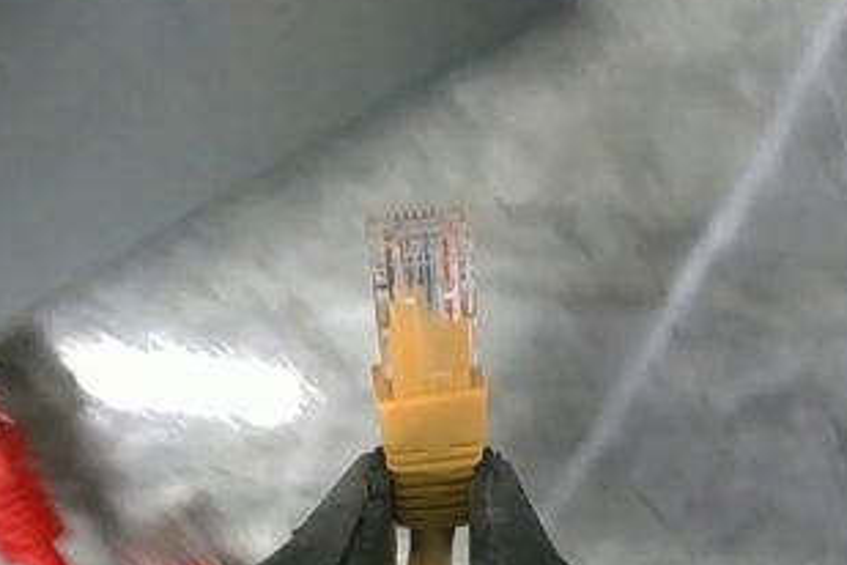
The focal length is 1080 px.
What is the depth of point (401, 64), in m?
0.144
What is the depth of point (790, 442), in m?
0.182
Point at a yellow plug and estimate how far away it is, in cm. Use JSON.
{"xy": [434, 407], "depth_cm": 13.0}
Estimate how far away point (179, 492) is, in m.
0.188
